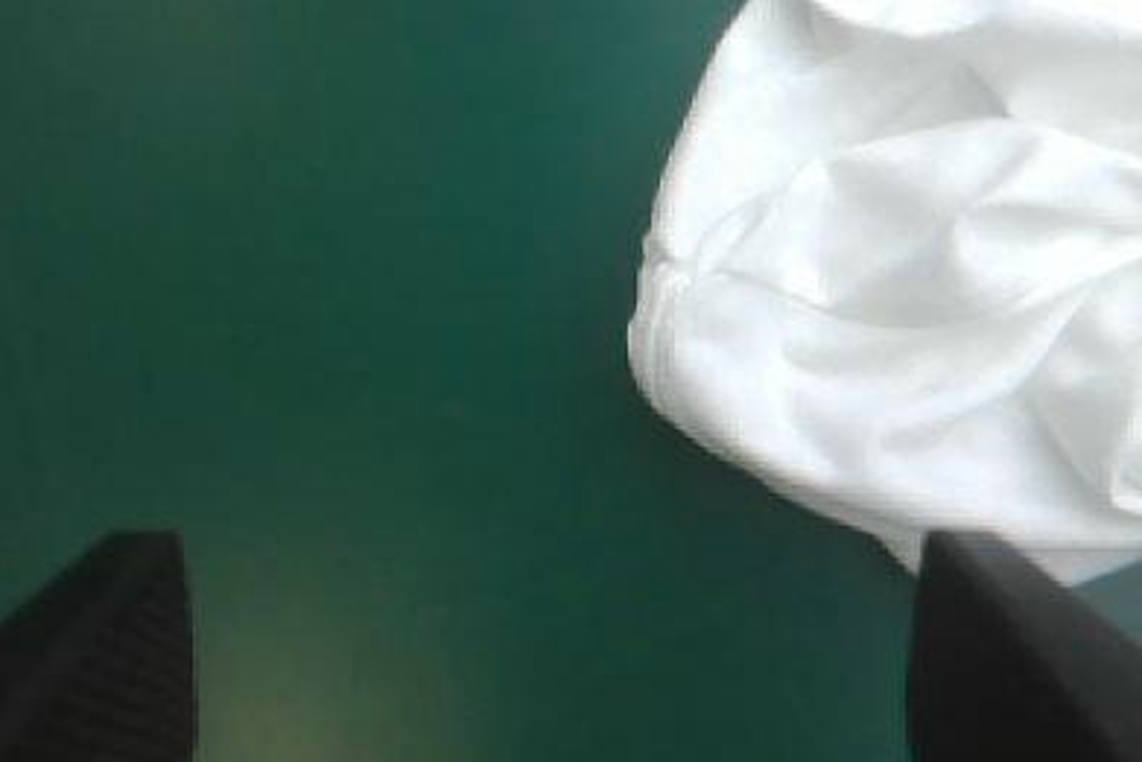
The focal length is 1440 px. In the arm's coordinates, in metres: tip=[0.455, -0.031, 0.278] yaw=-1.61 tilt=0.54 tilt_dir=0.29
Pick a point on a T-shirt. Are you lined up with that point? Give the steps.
T-shirt: at (1026, 237)
Where the gripper would land: (734, 523)
Gap right in the image: about 0.064 m
Gap up in the image: about 0.058 m
Image right, in the arm's axes = (cos(yaw), sin(yaw)) = (cos(-1.61), sin(-1.61)) = (-0.039, -0.999)
Image up, in the arm's axes = (-sin(yaw), cos(yaw)) = (0.999, -0.039)
Move = gap right * image right + gap up * image up = 0.064 * (-0.039, -0.999) + 0.058 * (0.999, -0.039) = (0.055, -0.066) m
New position = tip + move = (0.455, -0.031) + (0.055, -0.066) = (0.510, -0.097) m
Length of the move = sqrt(0.055^2 + (-0.066)^2) = 0.086 m
Lined up (within 0.02 m)? 0.086 >= 0.02, so no
